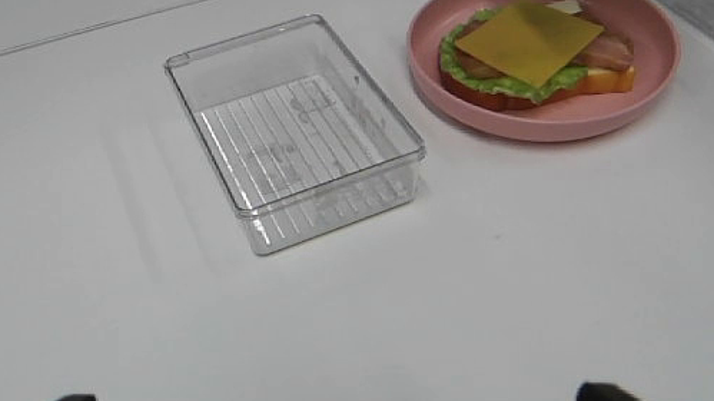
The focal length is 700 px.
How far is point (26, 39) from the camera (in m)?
0.674
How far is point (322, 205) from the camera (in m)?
0.468
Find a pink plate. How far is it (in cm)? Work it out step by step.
Pixel: (588, 115)
Edges: (408, 55), (678, 55)
Size in the image = 678 - 408 = 270 px
Physical size ≈ 20.5 cm
Distance from the camera = focal length * physical size / size in the image = 700 * 20.5 / 270 = 53.1 cm
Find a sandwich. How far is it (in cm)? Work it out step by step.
Pixel: (591, 58)
Edges: (439, 70), (627, 37)
Size in the image = sqrt((627 - 439)^2 + (70 - 37)^2) = 191 px
Physical size ≈ 15.3 cm
Distance from the camera = focal length * physical size / size in the image = 700 * 15.3 / 191 = 56.1 cm
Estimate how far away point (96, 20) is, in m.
0.688
